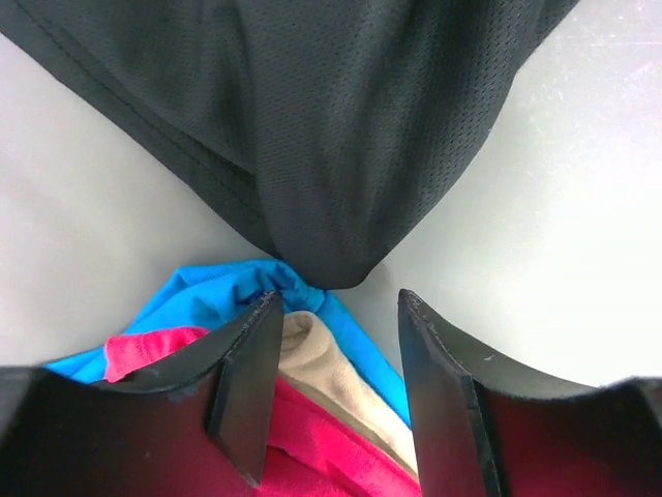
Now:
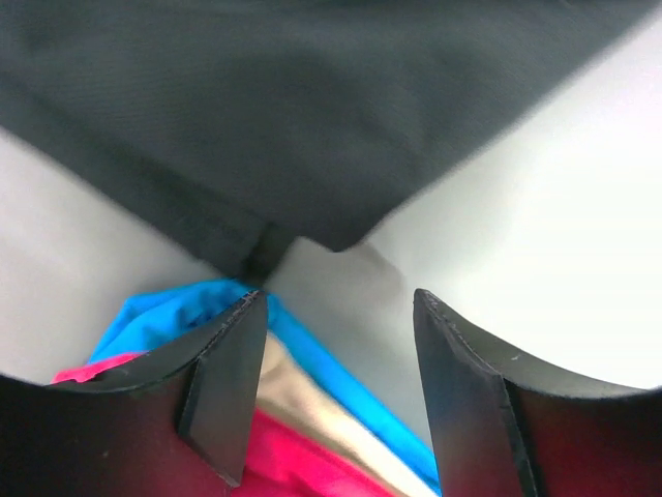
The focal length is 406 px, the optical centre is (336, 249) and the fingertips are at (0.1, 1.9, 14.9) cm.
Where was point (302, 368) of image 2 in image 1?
[345, 356]
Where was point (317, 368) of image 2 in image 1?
[358, 356]
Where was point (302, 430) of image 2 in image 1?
[343, 418]
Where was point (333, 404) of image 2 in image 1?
[371, 393]
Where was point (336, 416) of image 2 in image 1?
[374, 406]
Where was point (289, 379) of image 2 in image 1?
[334, 366]
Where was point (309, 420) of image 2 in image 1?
[350, 409]
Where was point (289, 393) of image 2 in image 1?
[333, 381]
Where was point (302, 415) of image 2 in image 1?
[344, 403]
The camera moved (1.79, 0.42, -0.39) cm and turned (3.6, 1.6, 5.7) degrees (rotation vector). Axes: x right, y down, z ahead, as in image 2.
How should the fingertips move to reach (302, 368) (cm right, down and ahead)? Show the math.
Match in image 1: (345, 356)
Lens distortion: small
Without the rotation = (345, 356) rotated by (-3.6, -1.6, -5.7) degrees = (346, 383)
Shift in x = 346 - 302 = 44 px
Pixels from centre = 346 - 336 = 10 px
Depth = (focal length × move right - pixels from centre × move ahead) / shift = (406 × 1.79 - 10 × (-0.39)) / 44 = (726.74 - (-3.9)) / 44 = 730.64 / 44 = 16.6 cm
Right of the camera = (x - centre x) × depth / focal length = (302 - 336) × 16.6 / 406 = -1.4 cm
Down from the camera = (y - centre y) × depth / focal length = (368 - 249) × 16.6 / 406 = 4.9 cm
Offset = (right, down, depth) - fingertips = (-1.4, 4.9, 16.6) - (0.1, 1.9, 14.9) = (-1.5, 3.0, 1.7) cm
Between the fingers? no
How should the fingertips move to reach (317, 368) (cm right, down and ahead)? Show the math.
Match in image 1: (358, 356)
Lens distortion: small
Without the rotation = (358, 356) rotated by (-3.6, -1.6, -5.7) degrees = (359, 381)
Shift in x = 359 - 317 = 42 px
Pixels from centre = 359 - 336 = 23 px
Depth = (focal length × move right - pixels from centre × move ahead) / shift = (406 × 1.79 - 23 × (-0.39)) / 42 = (726.74 - (-8.97)) / 42 = 735.71 / 42 = 17.5 cm
Right of the camera = (x - centre x) × depth / focal length = (317 - 336) × 17.5 / 406 = -0.8 cm
Down from the camera = (y - centre y) × depth / focal length = (368 - 249) × 17.5 / 406 = 5.1 cm
Offset = (right, down, depth) - fingertips = (-0.8, 5.1, 17.5) - (0.1, 1.9, 14.9) = (-0.9, 3.2, 2.6) cm
Between the fingers? no
